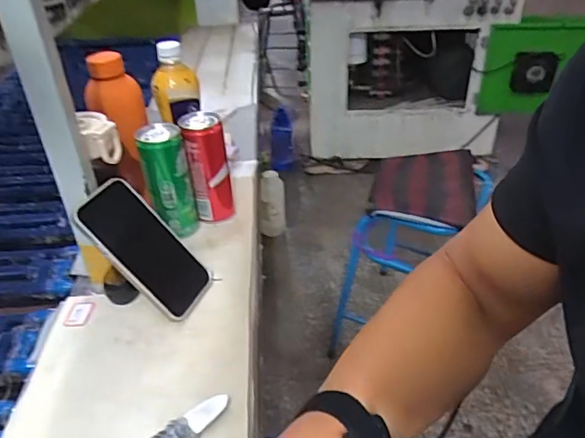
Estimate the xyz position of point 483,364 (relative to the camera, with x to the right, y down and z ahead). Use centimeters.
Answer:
(15.6, 11.8, 41.0)

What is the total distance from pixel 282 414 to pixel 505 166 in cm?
139.4

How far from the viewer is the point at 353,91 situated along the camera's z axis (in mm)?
2057

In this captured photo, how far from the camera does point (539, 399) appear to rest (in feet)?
4.012

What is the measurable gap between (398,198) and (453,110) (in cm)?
104.4

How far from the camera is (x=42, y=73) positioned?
46.2 centimetres

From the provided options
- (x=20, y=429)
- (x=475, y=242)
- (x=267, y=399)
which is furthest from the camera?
(x=267, y=399)

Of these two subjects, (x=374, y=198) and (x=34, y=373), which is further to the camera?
(x=374, y=198)

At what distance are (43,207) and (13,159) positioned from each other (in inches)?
8.51

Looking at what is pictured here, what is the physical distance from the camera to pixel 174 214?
64.6 centimetres

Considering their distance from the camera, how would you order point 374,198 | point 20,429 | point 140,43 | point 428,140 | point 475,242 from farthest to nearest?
point 428,140, point 140,43, point 374,198, point 20,429, point 475,242

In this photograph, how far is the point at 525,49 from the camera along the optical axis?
1.855 metres

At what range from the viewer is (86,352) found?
517mm

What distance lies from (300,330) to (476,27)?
4.095 feet

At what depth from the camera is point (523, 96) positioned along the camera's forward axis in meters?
1.973

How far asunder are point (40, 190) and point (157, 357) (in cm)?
56.3

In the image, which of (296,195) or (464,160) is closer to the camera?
(464,160)

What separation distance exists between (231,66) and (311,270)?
2.355 ft

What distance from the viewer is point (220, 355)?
50.7 cm

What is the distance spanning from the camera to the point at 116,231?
537 millimetres

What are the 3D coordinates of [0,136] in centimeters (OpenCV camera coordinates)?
(-64.8, -18.2, 111.5)

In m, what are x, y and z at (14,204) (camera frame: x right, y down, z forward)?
(-0.494, -0.026, 0.893)

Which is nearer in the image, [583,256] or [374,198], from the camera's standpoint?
[583,256]
